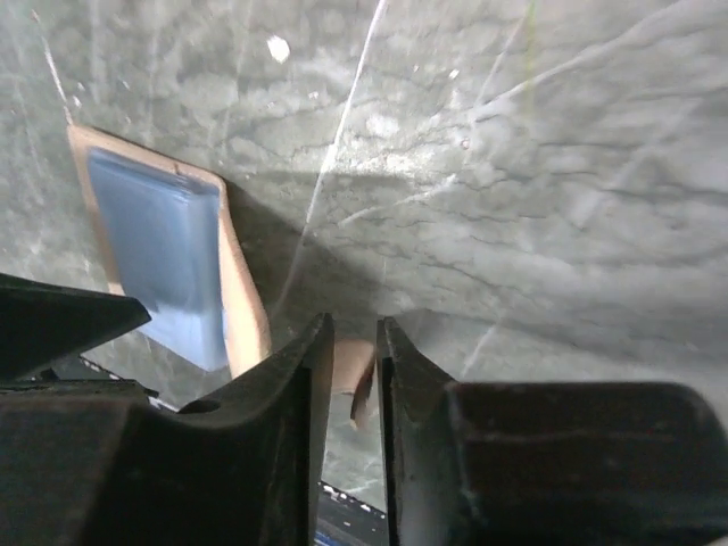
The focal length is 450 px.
**I need to know which is nearer the camera, the point at (212, 311) or the point at (452, 72).**
the point at (452, 72)

**In three-dimensional space, how far apart are the point at (279, 76) and the point at (303, 370)?**
9cm

**what is distance between the point at (554, 191) and the point at (452, 72)**
4cm

**how far is it the point at (132, 241) to the point at (212, 311)**
5cm

**Is the point at (132, 241) nearer the camera than the point at (554, 191) is?**
no

**Out of the point at (303, 370) and the point at (279, 76), which is closer in?**
the point at (303, 370)

